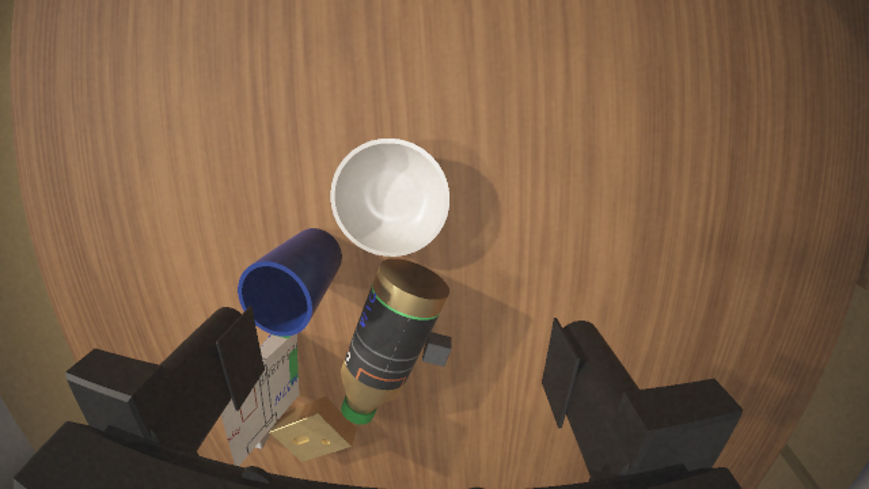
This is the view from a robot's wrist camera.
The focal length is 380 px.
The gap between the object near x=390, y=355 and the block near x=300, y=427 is 3 cm.
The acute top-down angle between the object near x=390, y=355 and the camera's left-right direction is 67°.
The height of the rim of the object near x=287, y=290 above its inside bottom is 8 cm.
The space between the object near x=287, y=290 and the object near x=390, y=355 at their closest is 3 cm.
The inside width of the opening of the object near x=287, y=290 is 5 cm.
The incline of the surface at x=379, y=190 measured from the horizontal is 0°.
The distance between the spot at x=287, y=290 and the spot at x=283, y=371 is 9 cm.
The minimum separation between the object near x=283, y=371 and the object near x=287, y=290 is 6 cm.
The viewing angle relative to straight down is 19°.
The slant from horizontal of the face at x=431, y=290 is 90°.
